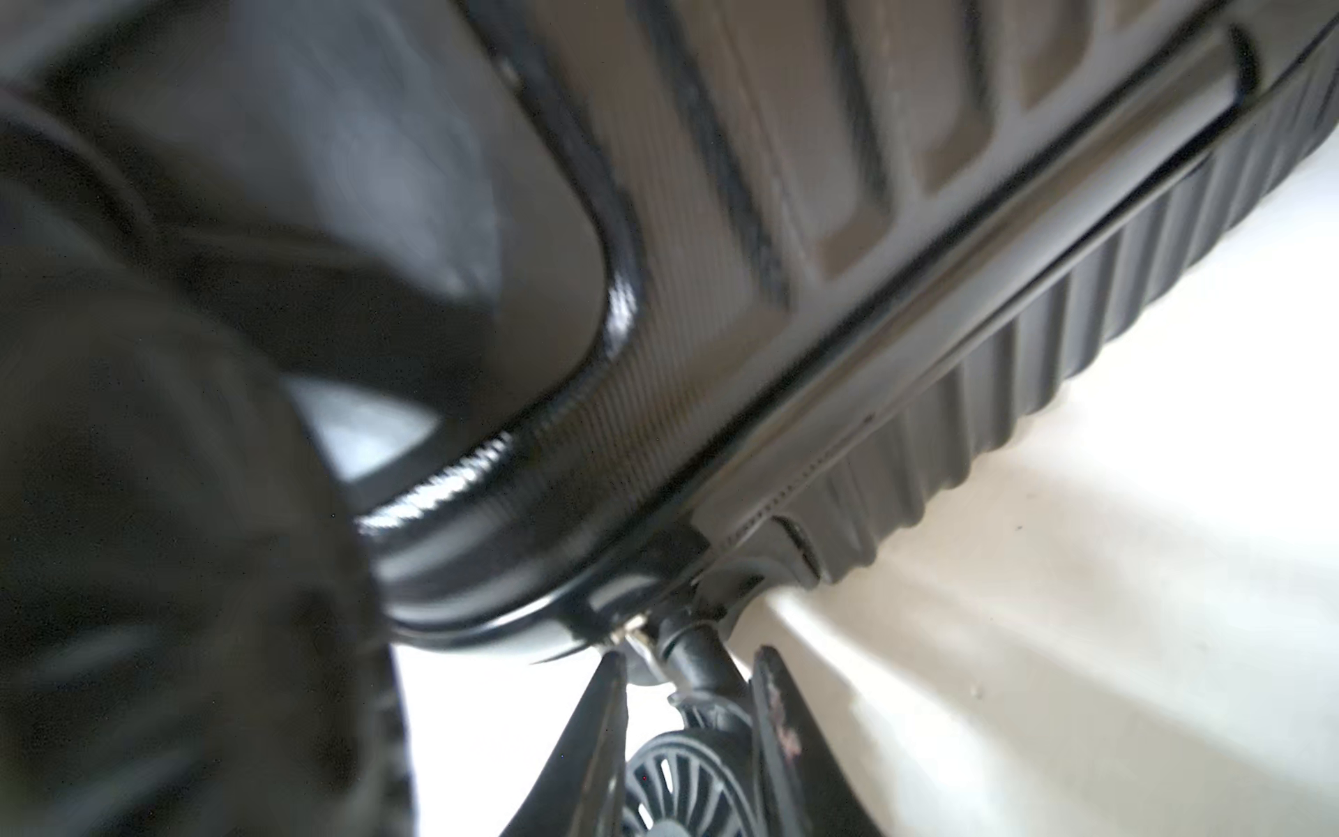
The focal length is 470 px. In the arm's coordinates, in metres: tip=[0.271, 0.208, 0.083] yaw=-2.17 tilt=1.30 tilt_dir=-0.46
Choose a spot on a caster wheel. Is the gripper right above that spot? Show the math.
Caster wheel: pixel (690, 777)
Going straight down, the gripper lands at: (721, 718)
Error right in the picture ≈ -0.008 m
Error up in the picture ≈ -0.010 m
Picture right, in the arm's axes = (cos(yaw), sin(yaw)) = (cos(-2.17), sin(-2.17)) = (-0.564, -0.826)
Picture up, in the arm's axes = (-sin(yaw), cos(yaw)) = (0.826, -0.564)
Move = error right × picture right + error up × picture up = -0.008 × (-0.564, -0.826) + (-0.010) × (0.826, -0.564) = (-0.004, 0.012) m
Target = tip + move = (0.271, 0.208) + (-0.004, 0.012) = (0.267, 0.220) m
Distance to move = √((-0.004)² + 0.012²) = 0.013 m
Lined up (within 0.02 m)? 0.013 < 0.02, so yes
